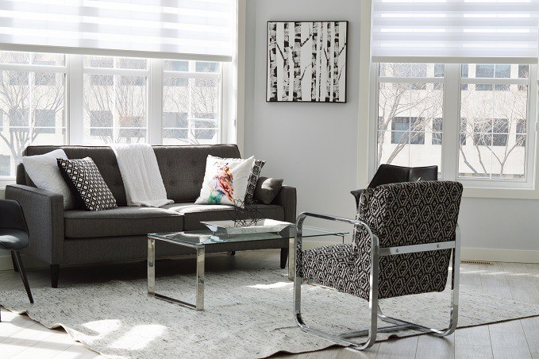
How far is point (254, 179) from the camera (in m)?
5.938
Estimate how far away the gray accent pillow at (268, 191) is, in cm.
587.5
